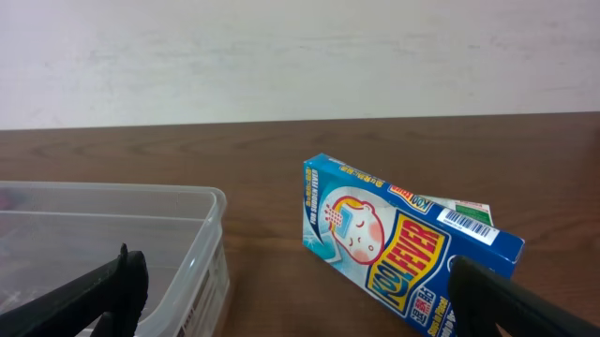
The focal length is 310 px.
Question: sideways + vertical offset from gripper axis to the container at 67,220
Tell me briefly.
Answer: Shift 21.1 cm to the left and 8.7 cm down.

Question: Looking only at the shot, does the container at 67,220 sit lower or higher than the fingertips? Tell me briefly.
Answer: In the shot, the container at 67,220 appears higher than the fingertips.

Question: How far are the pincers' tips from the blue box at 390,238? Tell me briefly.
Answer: That's about 15.5 cm.

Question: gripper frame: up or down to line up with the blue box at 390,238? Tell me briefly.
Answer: It's down.

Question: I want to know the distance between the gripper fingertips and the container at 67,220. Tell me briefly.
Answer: Estimated at 27.7 cm.

